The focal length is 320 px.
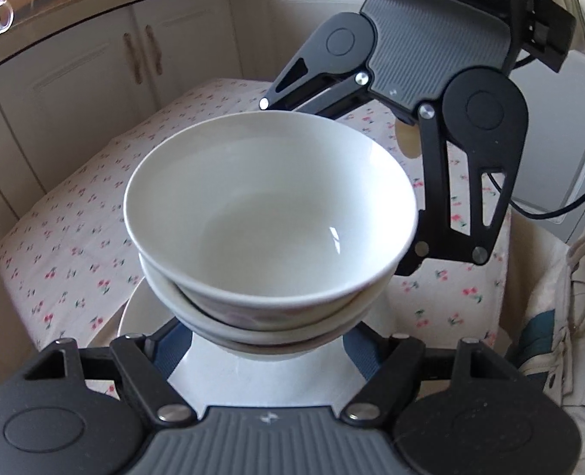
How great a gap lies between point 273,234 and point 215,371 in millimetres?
116

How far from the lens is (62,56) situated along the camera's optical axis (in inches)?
18.24

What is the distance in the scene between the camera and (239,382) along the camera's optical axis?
19.9cm

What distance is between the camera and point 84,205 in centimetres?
36.9

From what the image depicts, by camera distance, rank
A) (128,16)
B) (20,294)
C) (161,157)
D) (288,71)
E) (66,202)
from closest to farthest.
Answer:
(161,157) < (288,71) < (20,294) < (66,202) < (128,16)

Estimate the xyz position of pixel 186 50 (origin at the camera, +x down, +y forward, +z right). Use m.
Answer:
(-0.533, 0.762, -0.289)

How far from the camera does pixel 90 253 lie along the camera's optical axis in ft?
1.01

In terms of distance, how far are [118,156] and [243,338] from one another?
1.533ft

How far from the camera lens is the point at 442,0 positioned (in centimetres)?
10.7

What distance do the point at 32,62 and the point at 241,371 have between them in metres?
0.69

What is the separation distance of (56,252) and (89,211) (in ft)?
0.24

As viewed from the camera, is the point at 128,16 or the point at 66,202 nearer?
the point at 66,202

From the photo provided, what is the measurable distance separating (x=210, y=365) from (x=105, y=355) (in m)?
0.14

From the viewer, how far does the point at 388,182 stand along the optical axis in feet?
0.41

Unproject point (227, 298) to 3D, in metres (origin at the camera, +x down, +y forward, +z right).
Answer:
(0.016, 0.080, -0.017)

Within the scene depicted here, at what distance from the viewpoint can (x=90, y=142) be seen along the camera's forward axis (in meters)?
0.62

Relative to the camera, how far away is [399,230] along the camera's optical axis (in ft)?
0.37

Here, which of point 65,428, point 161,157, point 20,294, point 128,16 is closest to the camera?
point 65,428

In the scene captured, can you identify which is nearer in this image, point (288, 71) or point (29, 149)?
point (288, 71)

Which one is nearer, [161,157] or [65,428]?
[65,428]

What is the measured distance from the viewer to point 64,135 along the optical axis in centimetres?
54.8

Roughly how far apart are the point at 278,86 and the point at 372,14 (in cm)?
7.4

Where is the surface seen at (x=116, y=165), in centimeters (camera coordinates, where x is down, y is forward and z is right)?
(-11.2, 42.8, -26.7)
